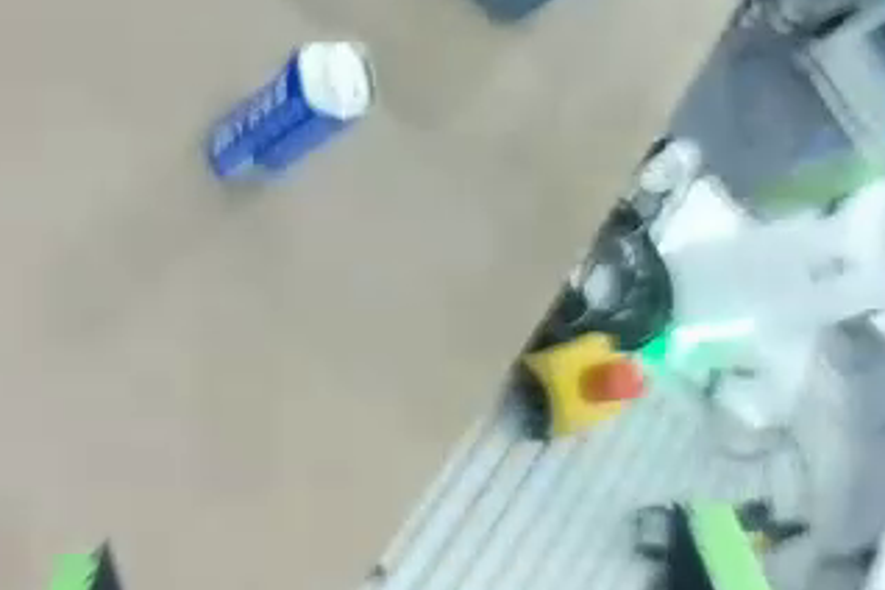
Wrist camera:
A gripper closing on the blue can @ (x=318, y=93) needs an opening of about 4.4 cm.
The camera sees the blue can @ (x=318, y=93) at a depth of 53.3 cm.
